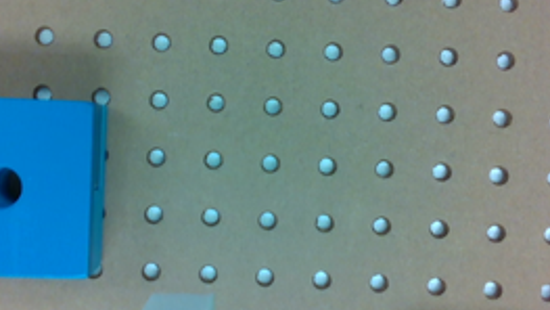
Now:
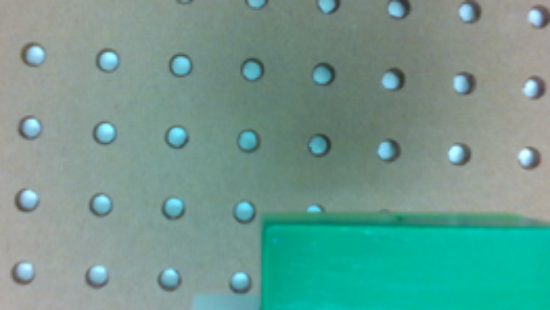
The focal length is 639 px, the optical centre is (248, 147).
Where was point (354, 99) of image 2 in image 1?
[461, 306]
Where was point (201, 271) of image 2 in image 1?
out of view
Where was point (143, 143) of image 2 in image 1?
out of view
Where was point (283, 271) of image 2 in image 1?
out of view
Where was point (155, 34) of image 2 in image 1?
[302, 257]
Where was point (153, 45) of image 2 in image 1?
[300, 265]
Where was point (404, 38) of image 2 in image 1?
[501, 257]
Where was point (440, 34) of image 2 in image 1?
[530, 254]
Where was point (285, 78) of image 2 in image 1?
[405, 290]
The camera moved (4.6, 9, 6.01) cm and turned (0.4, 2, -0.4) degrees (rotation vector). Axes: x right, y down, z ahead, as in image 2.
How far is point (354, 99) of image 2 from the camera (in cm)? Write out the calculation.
Match in image 1: (461, 306)
Lens distortion: small
Without the rotation = (461, 306) rotated by (-0.4, -2, 0.4) degrees = (436, 310)
Shift in y = 310 − 99 = 211 px
Pixels from centre = 310 − 147 = 163 px
Depth = (focal length × move down − pixels from centre × move ahead) ÷ shift = (639 × 9 − 163 × 6.01) ÷ 211 = (5751 − 979.63) ÷ 211 = 4771.37 ÷ 211 = 22.6 cm
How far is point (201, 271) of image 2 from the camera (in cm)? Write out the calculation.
Match in image 1: out of view, so can't triangulate
Depth ≈ 22.8 cm
